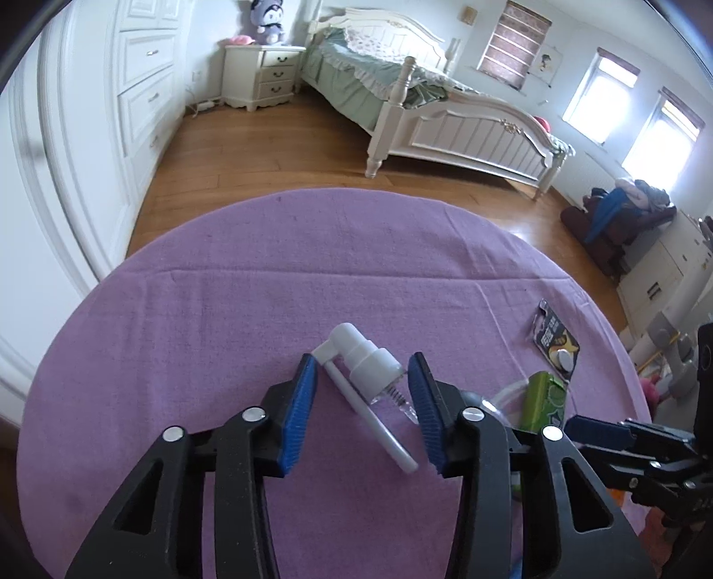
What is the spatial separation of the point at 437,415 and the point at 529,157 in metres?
2.364

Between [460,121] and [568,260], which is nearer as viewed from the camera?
[460,121]

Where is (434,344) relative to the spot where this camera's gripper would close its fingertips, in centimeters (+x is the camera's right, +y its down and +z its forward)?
(4.5, -0.7, 2.7)

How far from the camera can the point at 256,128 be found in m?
1.539

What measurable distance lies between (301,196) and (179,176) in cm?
132.2

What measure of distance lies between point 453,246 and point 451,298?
0.054 metres

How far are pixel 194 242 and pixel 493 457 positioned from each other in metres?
0.176

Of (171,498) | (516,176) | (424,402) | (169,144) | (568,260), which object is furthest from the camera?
(516,176)

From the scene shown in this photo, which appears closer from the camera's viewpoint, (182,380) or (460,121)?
(182,380)

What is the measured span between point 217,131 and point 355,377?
2.000m

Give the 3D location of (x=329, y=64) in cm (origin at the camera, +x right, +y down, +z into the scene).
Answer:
(-23.8, -188.0, 161.4)

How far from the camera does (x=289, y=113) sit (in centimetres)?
184.2

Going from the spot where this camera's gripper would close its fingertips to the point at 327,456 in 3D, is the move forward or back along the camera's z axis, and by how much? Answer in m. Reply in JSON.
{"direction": "back", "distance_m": 0.023}

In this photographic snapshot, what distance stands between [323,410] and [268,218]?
125 mm

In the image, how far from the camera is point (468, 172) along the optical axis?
6.328ft

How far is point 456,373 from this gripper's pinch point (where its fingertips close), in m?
0.062

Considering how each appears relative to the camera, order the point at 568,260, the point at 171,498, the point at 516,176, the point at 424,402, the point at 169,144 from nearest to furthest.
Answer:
the point at 171,498 < the point at 424,402 < the point at 169,144 < the point at 568,260 < the point at 516,176

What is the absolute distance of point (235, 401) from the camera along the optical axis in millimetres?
108

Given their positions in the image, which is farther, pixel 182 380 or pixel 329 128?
pixel 329 128

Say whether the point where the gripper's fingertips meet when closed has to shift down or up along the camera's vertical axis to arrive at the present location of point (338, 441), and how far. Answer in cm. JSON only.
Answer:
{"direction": "down", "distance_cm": 3.0}

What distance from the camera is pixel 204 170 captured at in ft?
3.681

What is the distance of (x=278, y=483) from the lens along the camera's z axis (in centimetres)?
9.4

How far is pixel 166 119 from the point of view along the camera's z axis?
1.039 meters

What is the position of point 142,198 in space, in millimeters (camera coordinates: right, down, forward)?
(-949, -437, 873)

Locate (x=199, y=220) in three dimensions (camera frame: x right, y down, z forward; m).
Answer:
(-0.104, -0.051, 0.154)

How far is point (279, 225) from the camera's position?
0.560 ft

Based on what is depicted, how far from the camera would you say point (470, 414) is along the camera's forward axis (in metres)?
0.073
